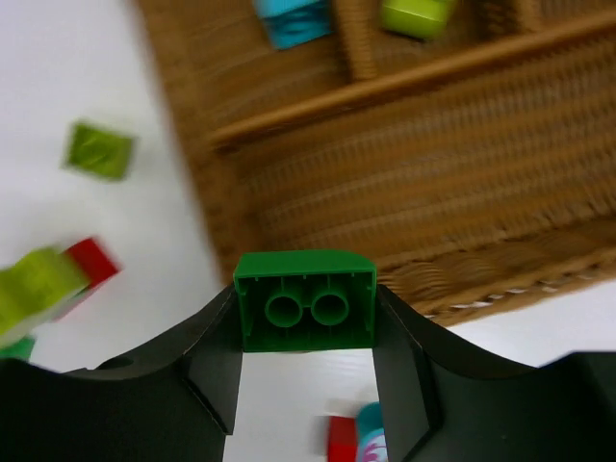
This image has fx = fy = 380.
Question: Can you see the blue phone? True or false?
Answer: false

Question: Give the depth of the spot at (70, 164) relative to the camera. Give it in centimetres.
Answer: The spot at (70, 164) lies at roughly 24.1cm from the camera.

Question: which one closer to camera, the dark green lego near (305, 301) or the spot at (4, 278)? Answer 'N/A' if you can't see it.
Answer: Of the spot at (4, 278) and the dark green lego near (305, 301), the one nearer the lens is the dark green lego near (305, 301).

